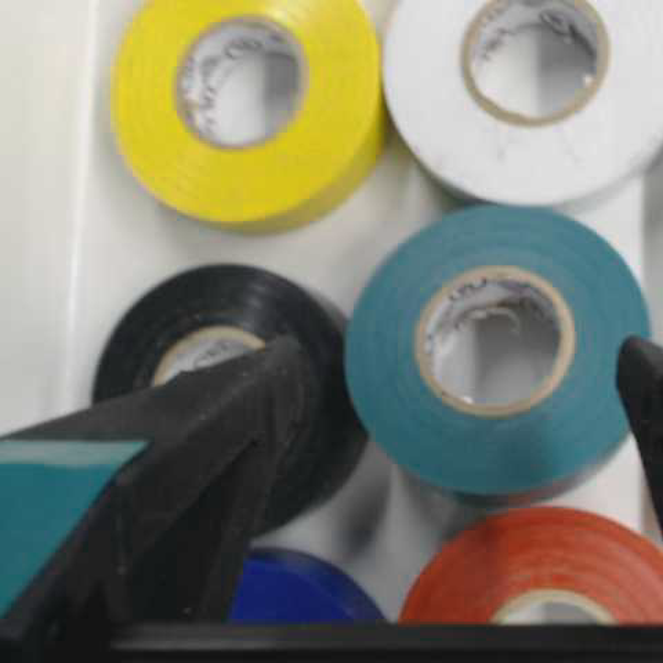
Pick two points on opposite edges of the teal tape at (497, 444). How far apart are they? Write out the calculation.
True size: about 6.9 cm
Opposite edges: (464, 493), (524, 208)
Size in the image = sqrt((524 - 464)^2 + (493 - 208)^2) = 291 px
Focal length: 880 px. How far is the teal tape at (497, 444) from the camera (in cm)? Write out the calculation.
Distance = focal length * true size / size in the image = 880 * 6.9 / 291 = 20.9 cm
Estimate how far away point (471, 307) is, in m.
0.221
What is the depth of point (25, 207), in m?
0.234
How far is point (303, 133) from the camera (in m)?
0.222
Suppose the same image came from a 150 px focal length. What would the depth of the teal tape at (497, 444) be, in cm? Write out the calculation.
Distance = focal length * true size / size in the image = 150 * 6.9 / 291 = 3.6 cm
